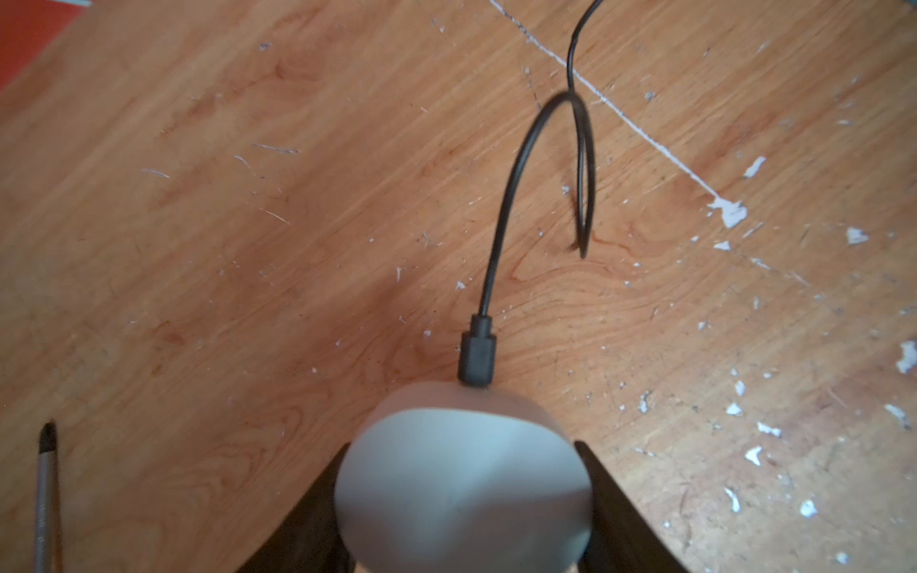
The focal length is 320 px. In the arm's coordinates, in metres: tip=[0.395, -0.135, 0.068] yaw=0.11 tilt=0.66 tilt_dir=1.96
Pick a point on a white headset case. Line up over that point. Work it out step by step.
White headset case: at (461, 496)
Where the gripper would land: (464, 458)
Gap right in the picture ≈ 0.005 m
Gap up in the picture ≈ 0.002 m
Picture right, in the arm's axes = (cos(yaw), sin(yaw)) = (cos(0.11), sin(0.11)) = (0.994, 0.110)
Picture up, in the arm's axes = (-sin(yaw), cos(yaw)) = (-0.110, 0.994)
Move = gap right · picture right + gap up · picture up = 0.005 · (0.994, 0.110) + 0.002 · (-0.110, 0.994) = (0.005, 0.003) m
Target = tip + move = (0.395, -0.135) + (0.005, 0.003) = (0.400, -0.132) m
Length of the move = √(0.005² + 0.003²) = 0.006 m
Already lined up (within 0.02 m)? 0.006 < 0.02, so yes
